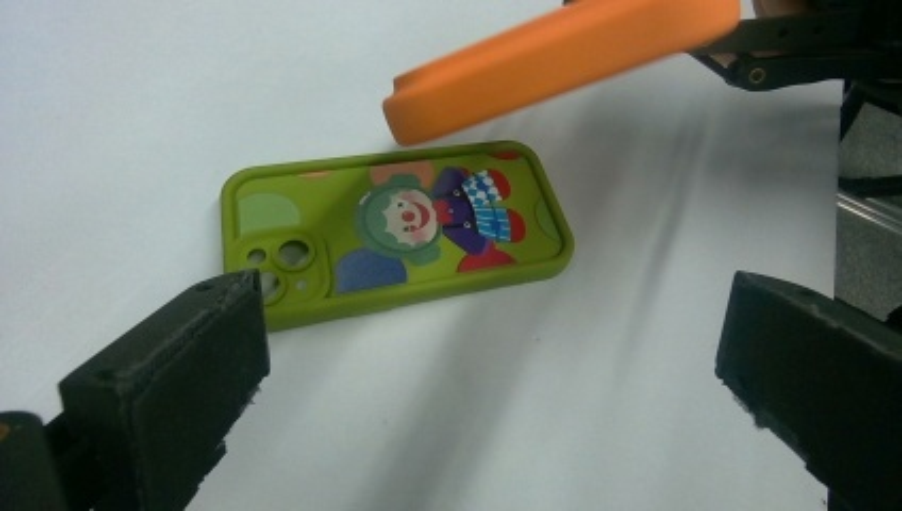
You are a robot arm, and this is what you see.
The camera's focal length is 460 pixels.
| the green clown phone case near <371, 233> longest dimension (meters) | 0.148 |
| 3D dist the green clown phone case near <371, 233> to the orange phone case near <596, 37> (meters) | 0.136 |
